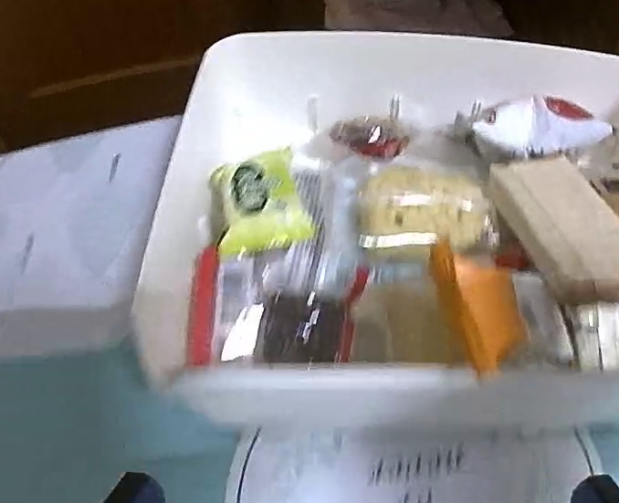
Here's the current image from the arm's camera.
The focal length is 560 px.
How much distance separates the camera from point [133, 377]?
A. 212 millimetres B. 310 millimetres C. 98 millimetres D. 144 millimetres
B.
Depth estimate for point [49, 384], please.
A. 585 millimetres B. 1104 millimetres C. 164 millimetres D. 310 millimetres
D.
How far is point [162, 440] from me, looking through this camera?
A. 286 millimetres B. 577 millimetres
A.
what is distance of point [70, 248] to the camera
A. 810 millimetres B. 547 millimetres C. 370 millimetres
C.
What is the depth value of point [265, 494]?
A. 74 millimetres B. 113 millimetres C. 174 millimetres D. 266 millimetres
D.
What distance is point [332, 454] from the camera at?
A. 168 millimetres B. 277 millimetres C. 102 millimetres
B.
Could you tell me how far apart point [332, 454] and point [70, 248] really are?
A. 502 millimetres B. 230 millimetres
B.
